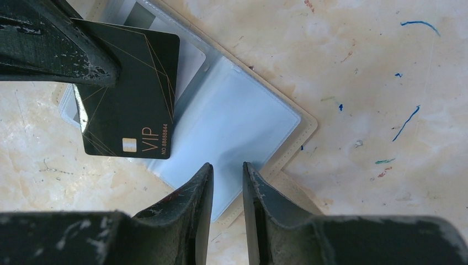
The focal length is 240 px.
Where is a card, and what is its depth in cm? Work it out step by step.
Pixel: (126, 111)
Edges: (75, 86), (174, 93)
Span in pixels = √((174 - 75)² + (93 - 86)²) = 99 px
Real span ≈ 5.4 cm
Depth = focal length × real span / span in pixels = 240 × 5.4 / 99 = 13.1 cm
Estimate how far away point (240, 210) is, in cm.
17.3
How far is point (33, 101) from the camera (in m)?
0.182
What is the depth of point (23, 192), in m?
0.205
